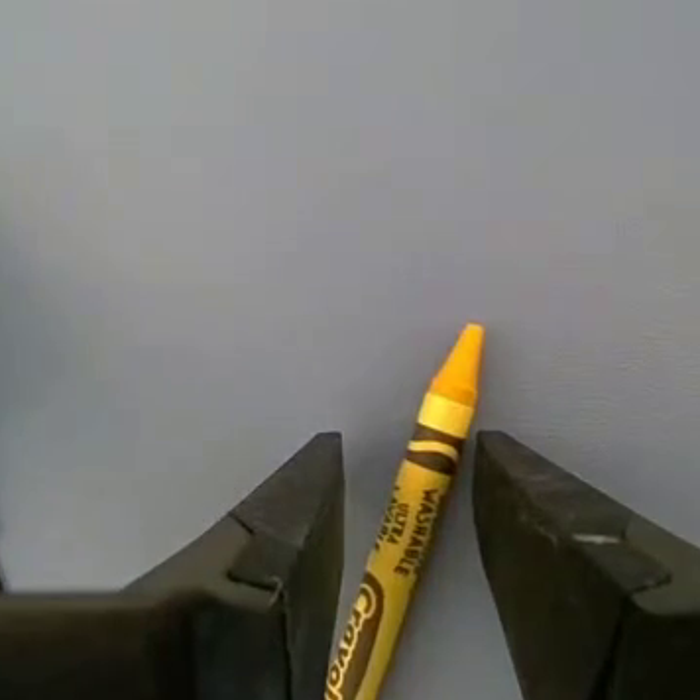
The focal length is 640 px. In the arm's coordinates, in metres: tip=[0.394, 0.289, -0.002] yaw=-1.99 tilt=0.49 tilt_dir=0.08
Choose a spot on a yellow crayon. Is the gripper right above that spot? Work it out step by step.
Yellow crayon: at (423, 482)
Spot straight below the gripper: (418, 459)
Error right in the image ~ 0.003 m
Error up in the image ~ -0.003 m
Image right, in the arm's axes = (cos(yaw), sin(yaw)) = (cos(-1.99), sin(-1.99)) = (-0.407, -0.913)
Image up, in the arm's axes = (-sin(yaw), cos(yaw)) = (0.913, -0.407)
Move = error right * image right + error up * image up = 0.003 * (-0.407, -0.913) + (-0.003) * (0.913, -0.407) = (-0.004, -0.002) m
New position = tip + move = (0.394, 0.289) + (-0.004, -0.002) = (0.390, 0.287) m
Distance to move = sqrt((-0.004)**2 + (-0.002)**2) = 0.004 m
Lined up (within 0.02 m)? 0.004 < 0.02, so yes
